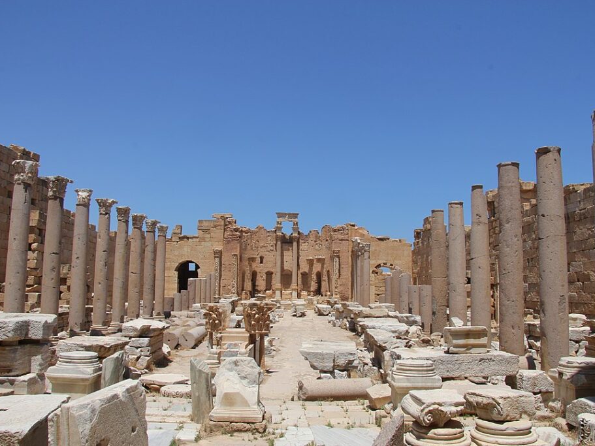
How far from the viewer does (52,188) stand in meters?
14.5

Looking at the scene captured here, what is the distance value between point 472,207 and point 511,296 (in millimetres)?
3550

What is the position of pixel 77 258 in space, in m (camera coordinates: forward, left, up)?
(15.89, 6.53, -1.05)

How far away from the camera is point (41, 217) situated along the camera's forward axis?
747 inches

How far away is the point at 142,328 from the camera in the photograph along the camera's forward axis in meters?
14.1

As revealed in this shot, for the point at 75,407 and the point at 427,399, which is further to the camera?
the point at 427,399

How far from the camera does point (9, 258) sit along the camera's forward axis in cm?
1296

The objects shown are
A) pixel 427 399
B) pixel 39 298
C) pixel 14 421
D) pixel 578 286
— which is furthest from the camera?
pixel 39 298

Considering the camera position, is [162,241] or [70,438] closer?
[70,438]

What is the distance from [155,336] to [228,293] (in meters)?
22.3

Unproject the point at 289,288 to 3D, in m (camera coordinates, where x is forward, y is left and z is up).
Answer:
(40.47, 0.64, -4.99)

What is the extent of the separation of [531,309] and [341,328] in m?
9.13

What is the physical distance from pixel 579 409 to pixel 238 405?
4.62 meters

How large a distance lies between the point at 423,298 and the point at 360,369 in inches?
277

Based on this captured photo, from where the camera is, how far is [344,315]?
25907 millimetres

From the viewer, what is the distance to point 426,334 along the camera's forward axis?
17.3 metres

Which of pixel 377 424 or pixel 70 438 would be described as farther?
pixel 377 424

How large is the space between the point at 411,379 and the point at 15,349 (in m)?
5.61

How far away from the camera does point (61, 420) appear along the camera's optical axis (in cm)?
460

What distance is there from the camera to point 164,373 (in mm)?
13591

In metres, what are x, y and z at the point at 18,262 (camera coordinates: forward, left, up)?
(12.96, 6.75, -0.97)

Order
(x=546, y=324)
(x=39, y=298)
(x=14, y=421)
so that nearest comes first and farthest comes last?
1. (x=14, y=421)
2. (x=546, y=324)
3. (x=39, y=298)

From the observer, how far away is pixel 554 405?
791cm
